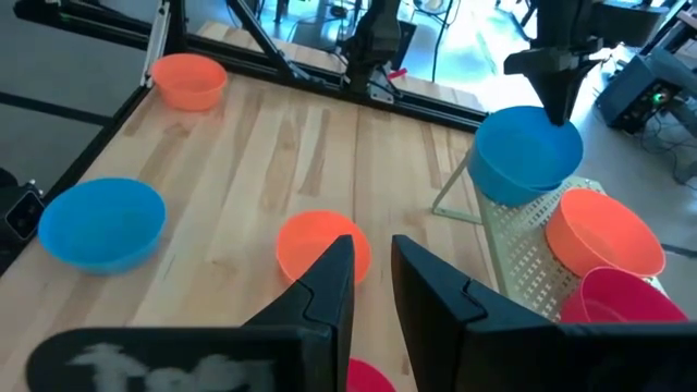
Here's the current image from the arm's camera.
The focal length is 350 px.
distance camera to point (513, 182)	400 millimetres
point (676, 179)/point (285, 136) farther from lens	point (676, 179)
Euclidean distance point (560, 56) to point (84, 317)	548 millimetres
